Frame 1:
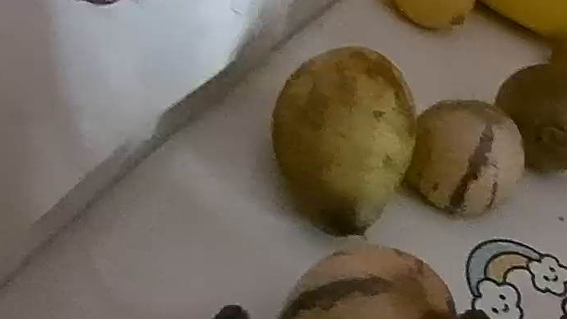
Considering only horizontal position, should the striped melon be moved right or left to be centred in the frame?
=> Left.
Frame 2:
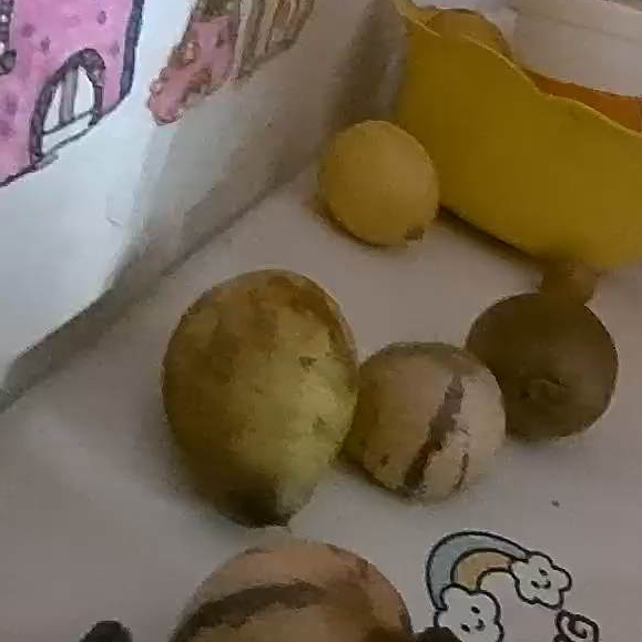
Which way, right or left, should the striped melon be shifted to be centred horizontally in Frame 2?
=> Left.
